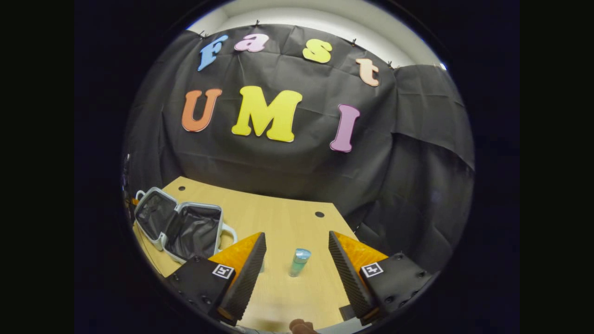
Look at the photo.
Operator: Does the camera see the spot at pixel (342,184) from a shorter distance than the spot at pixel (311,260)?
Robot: No.
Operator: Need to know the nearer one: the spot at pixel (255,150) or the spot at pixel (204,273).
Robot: The spot at pixel (204,273).
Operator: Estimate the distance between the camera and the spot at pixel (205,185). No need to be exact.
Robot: 830 millimeters.
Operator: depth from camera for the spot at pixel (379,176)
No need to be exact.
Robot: 998 millimeters.
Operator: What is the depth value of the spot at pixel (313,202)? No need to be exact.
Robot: 963 millimeters.
